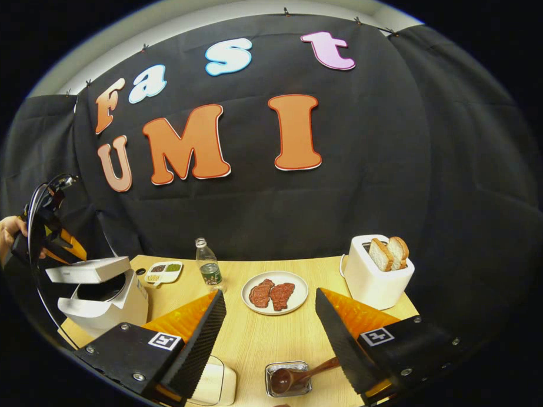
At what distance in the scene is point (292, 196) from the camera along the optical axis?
649 mm

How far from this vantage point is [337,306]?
0.106m

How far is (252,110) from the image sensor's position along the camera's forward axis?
22.14 inches

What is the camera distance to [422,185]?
580 millimetres

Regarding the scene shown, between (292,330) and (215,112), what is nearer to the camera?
(292,330)

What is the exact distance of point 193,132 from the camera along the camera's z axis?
0.592m

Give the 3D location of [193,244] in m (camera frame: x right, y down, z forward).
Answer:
(-0.338, 0.199, 0.751)

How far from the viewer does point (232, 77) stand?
0.523 meters

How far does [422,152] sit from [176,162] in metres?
0.952

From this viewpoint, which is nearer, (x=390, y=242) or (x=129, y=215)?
(x=390, y=242)

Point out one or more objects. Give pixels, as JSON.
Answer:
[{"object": "small holder", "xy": [272, 369]}]

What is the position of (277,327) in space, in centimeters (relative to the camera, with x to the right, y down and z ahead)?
(1.8, 34.2, 36.7)

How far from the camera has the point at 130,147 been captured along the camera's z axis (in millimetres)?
620

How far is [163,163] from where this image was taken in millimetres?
638

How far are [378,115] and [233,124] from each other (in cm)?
51.5

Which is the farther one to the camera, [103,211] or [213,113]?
[103,211]

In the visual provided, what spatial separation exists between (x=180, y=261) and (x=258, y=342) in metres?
0.555

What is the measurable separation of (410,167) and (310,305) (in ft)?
2.132
